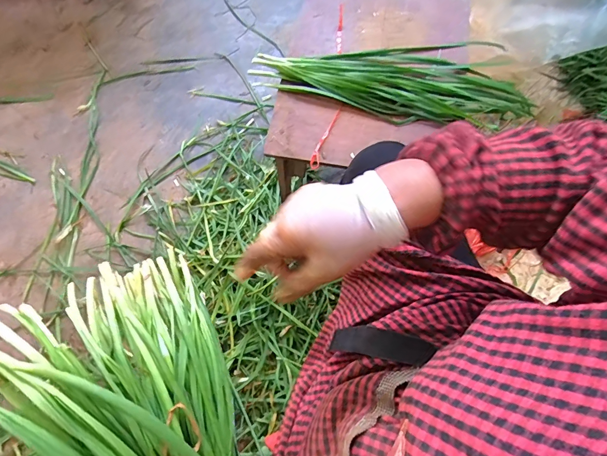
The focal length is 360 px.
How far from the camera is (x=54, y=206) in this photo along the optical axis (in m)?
0.89

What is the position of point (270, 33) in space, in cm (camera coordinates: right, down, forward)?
(-9.7, -56.7, 106.6)

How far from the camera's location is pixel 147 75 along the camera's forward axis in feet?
3.33

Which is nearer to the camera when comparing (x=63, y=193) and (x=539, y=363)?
(x=539, y=363)

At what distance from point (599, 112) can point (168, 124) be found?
3.789 ft

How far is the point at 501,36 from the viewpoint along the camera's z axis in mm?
869

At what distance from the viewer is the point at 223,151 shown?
935 millimetres

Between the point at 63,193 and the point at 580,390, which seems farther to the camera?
the point at 63,193

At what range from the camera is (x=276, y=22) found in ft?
3.52

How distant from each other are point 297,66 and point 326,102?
84 mm

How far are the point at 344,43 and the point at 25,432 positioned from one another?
68.9 cm

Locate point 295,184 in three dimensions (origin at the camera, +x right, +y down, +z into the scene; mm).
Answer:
(-19, -105, 884)

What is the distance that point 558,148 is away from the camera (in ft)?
0.90

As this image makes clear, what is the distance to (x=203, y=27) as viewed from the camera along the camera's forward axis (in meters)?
1.06

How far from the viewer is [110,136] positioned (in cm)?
95.1

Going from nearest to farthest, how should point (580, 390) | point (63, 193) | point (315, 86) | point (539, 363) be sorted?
point (580, 390)
point (539, 363)
point (315, 86)
point (63, 193)

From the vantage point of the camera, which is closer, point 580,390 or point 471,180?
point 580,390

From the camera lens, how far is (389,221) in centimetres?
27.2

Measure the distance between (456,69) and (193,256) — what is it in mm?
653

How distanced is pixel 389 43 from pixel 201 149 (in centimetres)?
52.1

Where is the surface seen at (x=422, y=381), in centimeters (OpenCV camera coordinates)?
(8.7, 11.1, 26.3)

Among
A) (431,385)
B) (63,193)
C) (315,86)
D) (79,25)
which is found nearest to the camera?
(431,385)

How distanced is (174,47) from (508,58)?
90.1 cm
